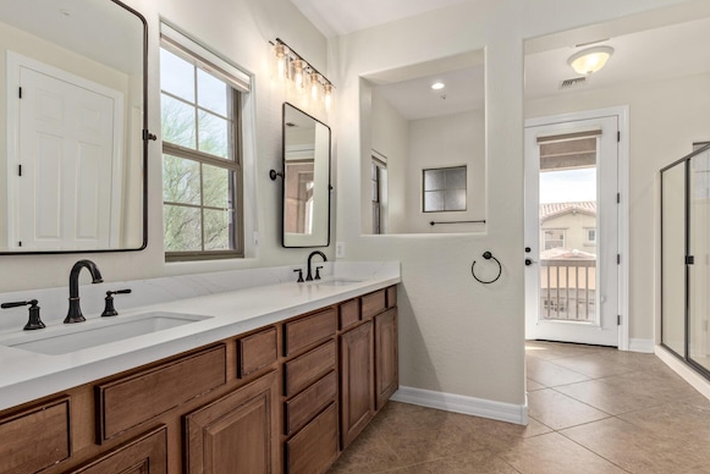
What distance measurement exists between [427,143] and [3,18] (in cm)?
428

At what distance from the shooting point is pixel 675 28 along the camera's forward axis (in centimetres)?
282

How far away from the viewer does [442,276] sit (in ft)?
8.29

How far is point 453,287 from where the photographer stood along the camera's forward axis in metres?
2.49

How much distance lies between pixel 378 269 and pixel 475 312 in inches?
29.2

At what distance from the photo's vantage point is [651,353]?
12.0 ft

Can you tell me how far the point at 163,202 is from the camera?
5.40ft

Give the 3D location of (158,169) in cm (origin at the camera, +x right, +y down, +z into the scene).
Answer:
(-85, -29, 161)

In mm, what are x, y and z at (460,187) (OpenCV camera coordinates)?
(1322, -620, 4649)

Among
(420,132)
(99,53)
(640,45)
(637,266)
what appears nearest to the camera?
(99,53)

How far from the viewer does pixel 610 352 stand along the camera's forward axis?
3718mm

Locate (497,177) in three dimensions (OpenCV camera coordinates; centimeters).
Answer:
(91, -38, 236)

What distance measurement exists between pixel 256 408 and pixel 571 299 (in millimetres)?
3937

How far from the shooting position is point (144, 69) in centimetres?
155

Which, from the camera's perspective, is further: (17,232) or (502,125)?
(502,125)

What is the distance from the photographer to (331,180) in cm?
284

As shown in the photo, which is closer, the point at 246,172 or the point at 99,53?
the point at 99,53

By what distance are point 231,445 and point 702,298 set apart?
140 inches

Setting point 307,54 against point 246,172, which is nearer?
point 246,172

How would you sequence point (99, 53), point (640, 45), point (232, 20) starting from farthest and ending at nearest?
point (640, 45) → point (232, 20) → point (99, 53)

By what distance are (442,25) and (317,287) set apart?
1971 mm

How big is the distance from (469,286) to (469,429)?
2.87 feet

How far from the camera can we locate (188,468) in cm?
97
